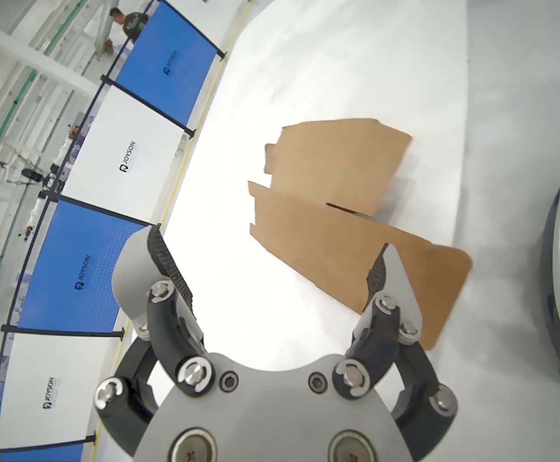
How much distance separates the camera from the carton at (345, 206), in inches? 6.4 inches
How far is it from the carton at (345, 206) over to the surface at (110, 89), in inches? 132.0 inches
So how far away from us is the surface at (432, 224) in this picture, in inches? 6.1 inches
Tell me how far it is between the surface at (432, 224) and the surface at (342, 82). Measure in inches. 8.7 inches
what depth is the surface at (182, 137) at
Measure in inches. 112.9 inches
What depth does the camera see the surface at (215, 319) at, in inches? 12.0 inches
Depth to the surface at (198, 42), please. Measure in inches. 111.3 inches
